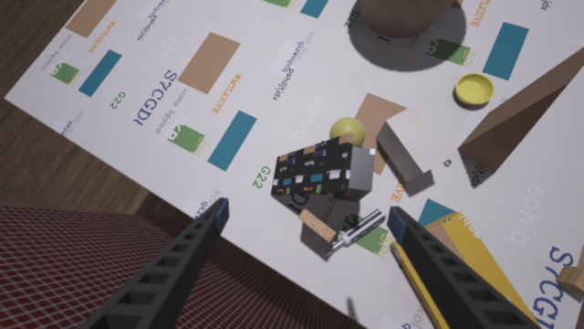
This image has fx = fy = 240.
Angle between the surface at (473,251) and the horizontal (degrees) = 0
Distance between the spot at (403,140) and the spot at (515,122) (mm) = 118
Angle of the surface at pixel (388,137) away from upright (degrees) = 0
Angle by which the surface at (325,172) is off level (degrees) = 51
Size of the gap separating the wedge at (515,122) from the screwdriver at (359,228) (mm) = 160
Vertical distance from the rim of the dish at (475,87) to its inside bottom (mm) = 12
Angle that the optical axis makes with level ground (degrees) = 73
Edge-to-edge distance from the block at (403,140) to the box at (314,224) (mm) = 141
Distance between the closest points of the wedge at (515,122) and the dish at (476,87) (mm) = 16
